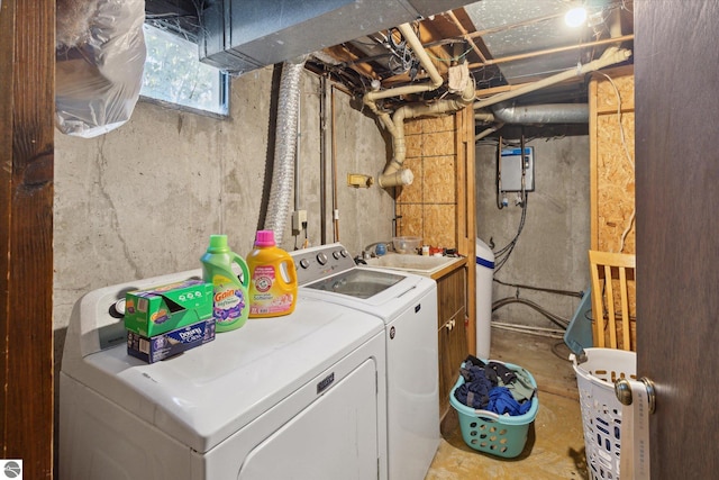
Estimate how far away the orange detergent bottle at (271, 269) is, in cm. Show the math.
Endpoints: (268, 229), (273, 317)
Real span ≈ 30.7 cm
Span in the image = √((273 - 268)² + (317 - 229)²) = 88 px
Focal length ≈ 350 px
Distance from the camera = focal length · real span / span in the image = 350 · 30.7 / 88 = 122.1 cm
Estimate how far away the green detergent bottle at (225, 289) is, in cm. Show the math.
Endpoints: (214, 234), (238, 328)
Real span ≈ 29.9 cm
Span in the image = √((238 - 214)² + (328 - 234)²) = 97 px
Distance from the camera = focal length · real span / span in the image = 350 · 29.9 / 97 = 107.9 cm
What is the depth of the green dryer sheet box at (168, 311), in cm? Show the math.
Endpoints: (123, 318), (213, 299)
Real span ≈ 23.1 cm
Span in the image = √((213 - 123)² + (318 - 299)²) = 92 px
Distance from the camera = focal length · real span / span in the image = 350 · 23.1 / 92 = 87.9 cm
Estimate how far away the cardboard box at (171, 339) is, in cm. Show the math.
Endpoints: (126, 349), (215, 335)
Real span ≈ 22.2 cm
Span in the image = √((215 - 126)² + (349 - 335)²) = 90 px
Distance from the camera = focal length · real span / span in the image = 350 · 22.2 / 90 = 86.3 cm
